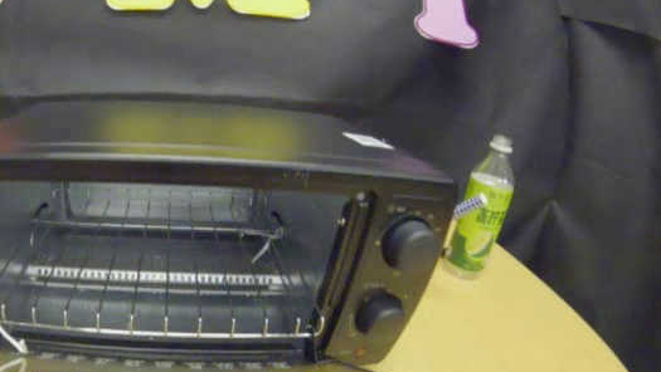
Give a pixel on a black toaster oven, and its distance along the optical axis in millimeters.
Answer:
(176, 152), 207 millimeters

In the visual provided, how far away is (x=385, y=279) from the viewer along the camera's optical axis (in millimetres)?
275

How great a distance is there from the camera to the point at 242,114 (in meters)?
0.36

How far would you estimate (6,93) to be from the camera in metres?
0.50

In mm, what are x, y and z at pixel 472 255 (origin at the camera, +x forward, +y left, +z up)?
(508, -191, -91)

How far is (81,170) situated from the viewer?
0.606 feet

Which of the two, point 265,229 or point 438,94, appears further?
point 438,94

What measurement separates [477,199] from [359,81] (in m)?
0.41

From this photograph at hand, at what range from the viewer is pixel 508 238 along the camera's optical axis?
965 mm

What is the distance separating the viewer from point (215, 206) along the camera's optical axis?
1.487 feet

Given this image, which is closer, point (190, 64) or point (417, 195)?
point (417, 195)

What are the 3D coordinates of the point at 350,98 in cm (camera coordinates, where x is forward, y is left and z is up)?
(73.5, -4.5, 17.7)

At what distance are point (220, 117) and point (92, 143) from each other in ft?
0.46

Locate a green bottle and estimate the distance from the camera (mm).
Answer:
(485, 218), 494 mm

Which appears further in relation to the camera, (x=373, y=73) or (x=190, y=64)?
(x=373, y=73)

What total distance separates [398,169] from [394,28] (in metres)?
0.59

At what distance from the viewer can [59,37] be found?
0.53 meters

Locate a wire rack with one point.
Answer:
(152, 285)

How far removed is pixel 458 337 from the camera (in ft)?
1.32

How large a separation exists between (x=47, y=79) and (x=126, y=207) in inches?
13.30
